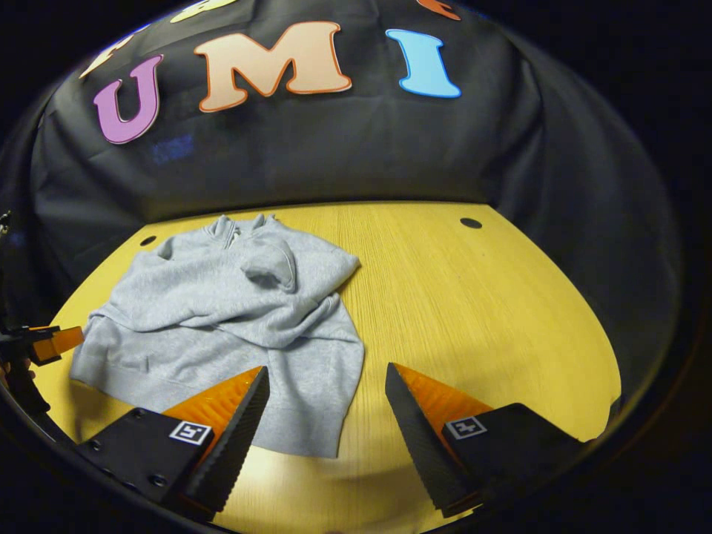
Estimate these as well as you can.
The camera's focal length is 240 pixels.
How much farther into the scene does the spot at x=366, y=211 lie than the grey sweatshirt located at x=227, y=311? Answer in millimeters. Roughly is fine.
around 325 mm
How much larger is the depth of the spot at x=298, y=235 than that of the yellow table located at x=480, y=297? Answer in millimeters. Roughly is fine.
around 98 mm
How far is the yellow table located at x=480, y=297 located from the spot at x=260, y=136? Answer in millimeters. Roughly is fine.
around 602 mm
From the camera's point of view, how much farther is the spot at x=177, y=160 than the spot at x=524, y=289? Answer in millimeters. Roughly is fine.
around 142 mm
